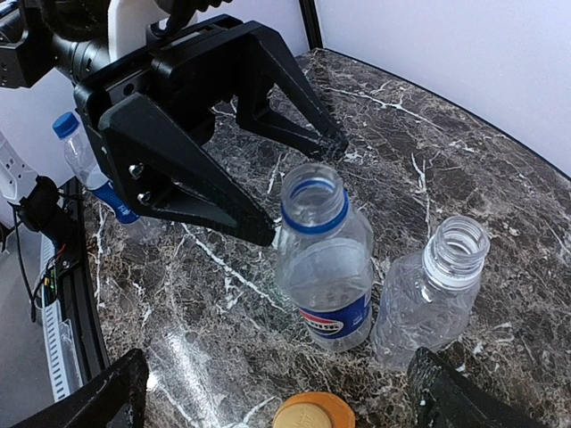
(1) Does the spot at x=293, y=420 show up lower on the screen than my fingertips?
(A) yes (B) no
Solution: A
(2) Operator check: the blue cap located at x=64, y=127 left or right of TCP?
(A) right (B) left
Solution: B
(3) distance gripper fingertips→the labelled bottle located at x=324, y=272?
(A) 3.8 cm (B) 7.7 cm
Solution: B
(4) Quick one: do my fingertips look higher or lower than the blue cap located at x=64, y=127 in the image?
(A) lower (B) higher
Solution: A
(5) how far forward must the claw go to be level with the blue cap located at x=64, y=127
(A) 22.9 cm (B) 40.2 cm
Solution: A
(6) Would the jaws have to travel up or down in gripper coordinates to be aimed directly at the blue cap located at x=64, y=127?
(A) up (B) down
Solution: A
